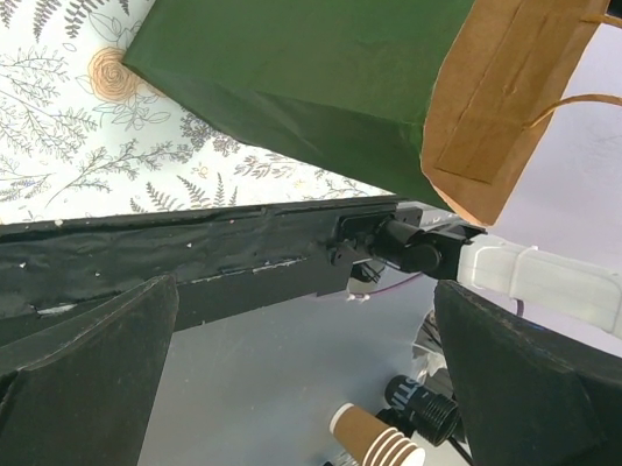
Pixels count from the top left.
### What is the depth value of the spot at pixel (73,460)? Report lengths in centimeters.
8.6

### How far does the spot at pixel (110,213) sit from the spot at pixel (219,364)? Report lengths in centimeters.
24.5

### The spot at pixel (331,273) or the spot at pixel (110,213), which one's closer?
spot at pixel (110,213)

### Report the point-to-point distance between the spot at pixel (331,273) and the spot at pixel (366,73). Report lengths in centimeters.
46.3

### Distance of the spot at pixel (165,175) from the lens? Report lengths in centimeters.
40.5

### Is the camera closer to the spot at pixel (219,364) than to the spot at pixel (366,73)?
No

